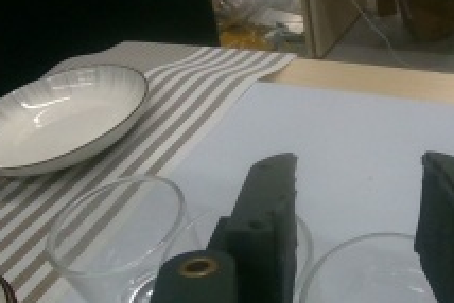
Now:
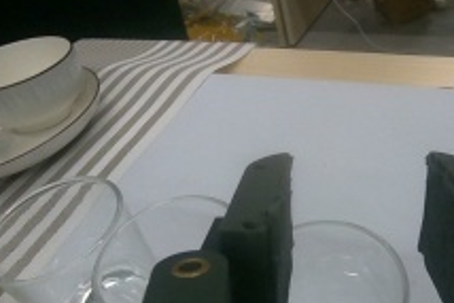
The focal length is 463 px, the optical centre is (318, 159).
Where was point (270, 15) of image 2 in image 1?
[299, 27]
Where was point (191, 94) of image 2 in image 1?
[236, 100]
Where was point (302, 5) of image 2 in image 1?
[331, 18]
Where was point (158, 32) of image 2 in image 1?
[197, 38]
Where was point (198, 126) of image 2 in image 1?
[243, 131]
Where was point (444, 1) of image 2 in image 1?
out of view
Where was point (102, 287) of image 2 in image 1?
hidden
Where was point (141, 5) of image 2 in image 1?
[176, 11]
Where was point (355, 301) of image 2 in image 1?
out of view
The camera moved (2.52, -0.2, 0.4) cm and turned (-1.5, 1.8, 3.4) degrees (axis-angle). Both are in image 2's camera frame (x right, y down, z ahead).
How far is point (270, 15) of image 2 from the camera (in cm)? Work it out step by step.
Same point in image 1: (299, 27)
Lens distortion: small
Without the rotation = (299, 27) rotated by (1.5, -1.8, -3.4) degrees = (276, 15)
Parallax in x = 276 - 270 = 6 px, too small to triangulate
Depth by eye ≈ 204.8 cm
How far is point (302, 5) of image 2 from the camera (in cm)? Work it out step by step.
Same point in image 1: (331, 18)
Lens distortion: small
Without the rotation = (331, 18) rotated by (1.5, -1.8, -3.4) degrees = (308, 5)
Parallax in x = 308 - 302 = 6 px, too small to triangulate
Depth by eye ≈ 196.2 cm
